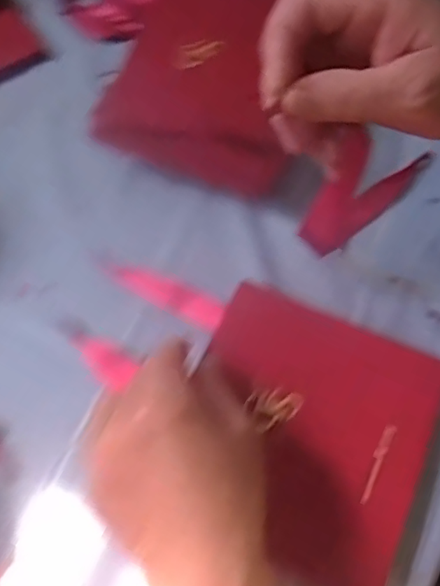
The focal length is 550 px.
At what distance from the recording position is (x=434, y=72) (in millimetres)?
213

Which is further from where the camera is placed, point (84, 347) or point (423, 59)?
point (84, 347)

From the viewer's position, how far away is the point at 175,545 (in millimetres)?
232

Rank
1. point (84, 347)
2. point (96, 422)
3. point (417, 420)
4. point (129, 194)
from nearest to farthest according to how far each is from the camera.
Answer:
point (96, 422) < point (417, 420) < point (84, 347) < point (129, 194)

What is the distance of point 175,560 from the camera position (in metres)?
0.23

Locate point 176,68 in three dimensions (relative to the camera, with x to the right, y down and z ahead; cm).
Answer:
(-3.0, -16.3, 39.4)

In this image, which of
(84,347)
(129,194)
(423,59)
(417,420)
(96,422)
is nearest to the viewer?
(423,59)

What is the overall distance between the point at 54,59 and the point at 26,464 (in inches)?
13.71

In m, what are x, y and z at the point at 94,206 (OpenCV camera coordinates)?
(-0.091, -0.065, 0.415)

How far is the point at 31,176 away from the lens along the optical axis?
44.3cm

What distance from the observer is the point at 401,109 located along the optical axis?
22.0 centimetres

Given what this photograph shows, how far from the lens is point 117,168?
1.378ft

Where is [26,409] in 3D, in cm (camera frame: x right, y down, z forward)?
(-11.9, 7.1, 36.8)

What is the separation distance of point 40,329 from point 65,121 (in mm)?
183

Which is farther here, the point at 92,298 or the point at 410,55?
the point at 92,298

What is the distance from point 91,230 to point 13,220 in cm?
6.5

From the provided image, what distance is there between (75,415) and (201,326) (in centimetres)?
9.7

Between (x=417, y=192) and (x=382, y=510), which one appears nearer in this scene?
(x=382, y=510)

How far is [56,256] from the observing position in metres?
0.41

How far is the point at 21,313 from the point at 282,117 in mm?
243

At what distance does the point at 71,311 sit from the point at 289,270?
5.90 inches

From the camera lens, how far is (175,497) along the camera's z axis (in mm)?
238

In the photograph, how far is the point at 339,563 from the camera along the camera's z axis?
290mm
